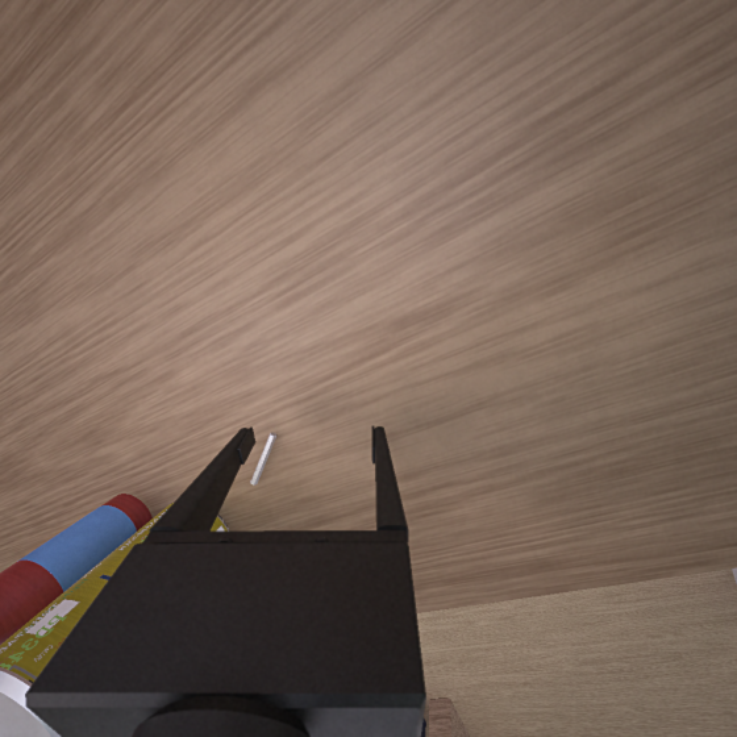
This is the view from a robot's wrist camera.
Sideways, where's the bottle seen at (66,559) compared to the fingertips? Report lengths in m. I'd say 0.173 metres to the left.
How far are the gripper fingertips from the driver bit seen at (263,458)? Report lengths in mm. 62 millimetres.
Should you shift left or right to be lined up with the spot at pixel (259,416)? Easy: left.
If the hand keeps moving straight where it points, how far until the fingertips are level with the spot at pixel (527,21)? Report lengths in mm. About 39 millimetres along the axis.
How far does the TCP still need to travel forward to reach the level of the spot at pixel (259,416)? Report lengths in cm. 3.3 centimetres in the pointing direction.
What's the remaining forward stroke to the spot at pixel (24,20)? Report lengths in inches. About 3.9 inches, forward only.
